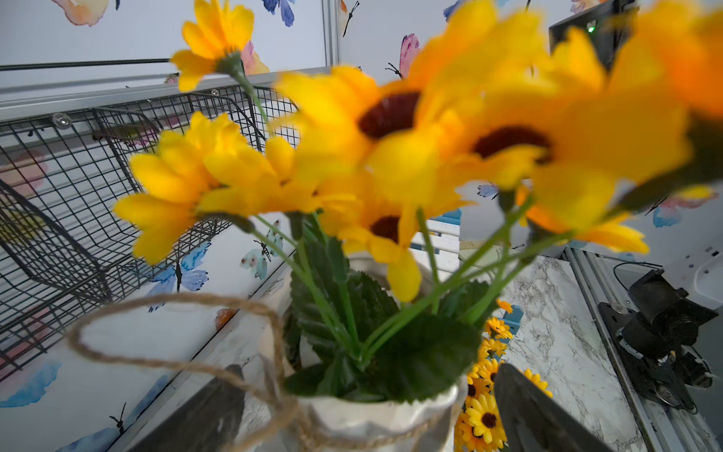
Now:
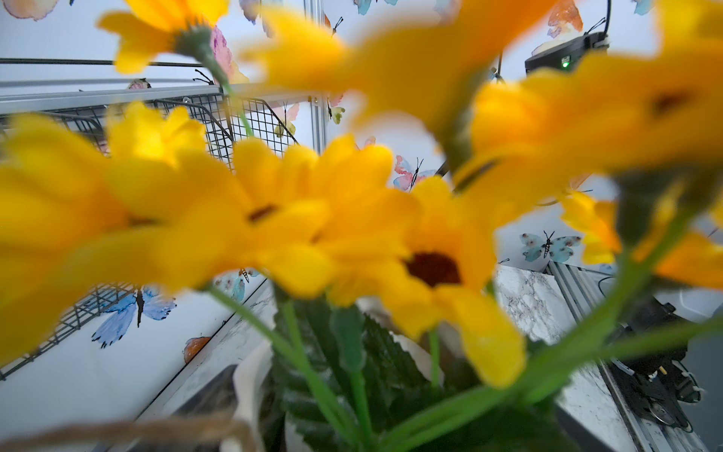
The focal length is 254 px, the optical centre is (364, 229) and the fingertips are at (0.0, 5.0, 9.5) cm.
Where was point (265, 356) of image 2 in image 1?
[286, 293]
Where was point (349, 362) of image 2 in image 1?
[337, 277]
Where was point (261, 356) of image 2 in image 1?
[283, 294]
